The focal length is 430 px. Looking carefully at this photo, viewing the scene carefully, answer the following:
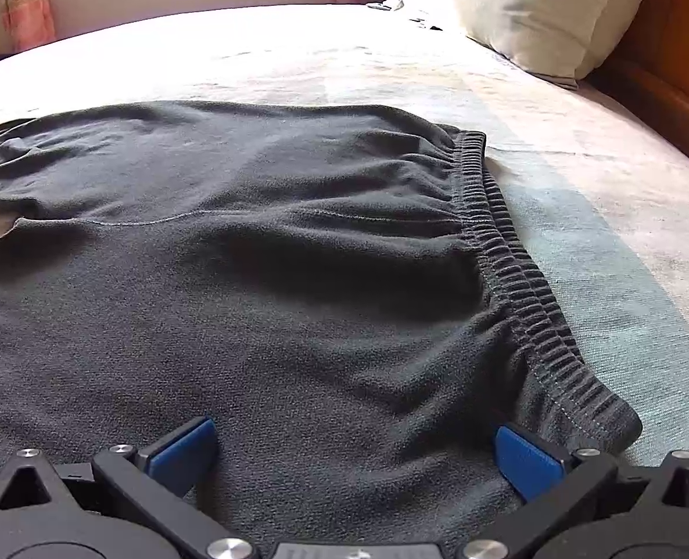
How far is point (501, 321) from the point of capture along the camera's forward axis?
17.7 cm

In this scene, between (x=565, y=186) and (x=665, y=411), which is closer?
(x=665, y=411)

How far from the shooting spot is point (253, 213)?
22.2 cm

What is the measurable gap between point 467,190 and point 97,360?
220mm

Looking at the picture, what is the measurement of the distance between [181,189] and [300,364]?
151mm

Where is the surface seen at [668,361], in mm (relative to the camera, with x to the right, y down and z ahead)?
(160, 36, 168)

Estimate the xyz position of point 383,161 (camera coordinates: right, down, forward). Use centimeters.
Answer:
(2.6, -8.0, 28.4)

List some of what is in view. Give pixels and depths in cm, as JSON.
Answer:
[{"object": "ribbed waistband", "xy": [519, 287], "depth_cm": 19.0}, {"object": "trousers", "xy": [257, 274], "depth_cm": 20.0}]

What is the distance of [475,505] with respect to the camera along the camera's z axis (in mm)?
123

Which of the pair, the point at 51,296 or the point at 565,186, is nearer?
the point at 51,296

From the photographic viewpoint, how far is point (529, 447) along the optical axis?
0.10 m

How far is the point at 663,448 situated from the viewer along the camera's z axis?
0.439 ft

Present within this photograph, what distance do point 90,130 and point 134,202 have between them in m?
0.19

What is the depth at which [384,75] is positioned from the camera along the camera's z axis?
0.48m

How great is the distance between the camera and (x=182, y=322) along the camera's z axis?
0.586 ft

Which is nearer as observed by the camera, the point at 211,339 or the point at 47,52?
the point at 211,339

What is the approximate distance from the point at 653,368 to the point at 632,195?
196 millimetres

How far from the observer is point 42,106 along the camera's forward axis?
44.5 centimetres
